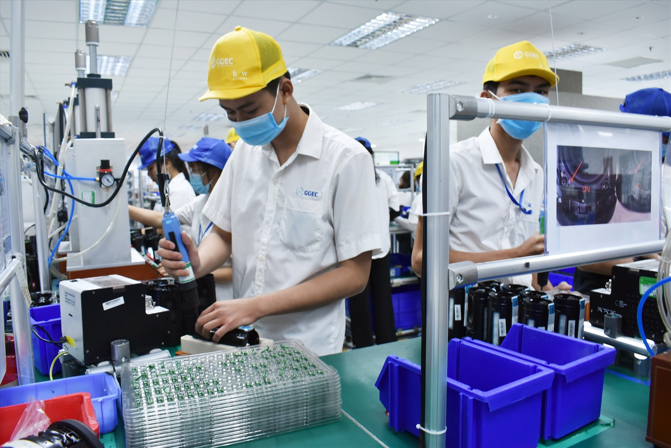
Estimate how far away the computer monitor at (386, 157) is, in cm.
667.6
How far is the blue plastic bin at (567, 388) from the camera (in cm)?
85.5
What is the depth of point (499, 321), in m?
1.123
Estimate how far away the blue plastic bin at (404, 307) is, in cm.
410.2
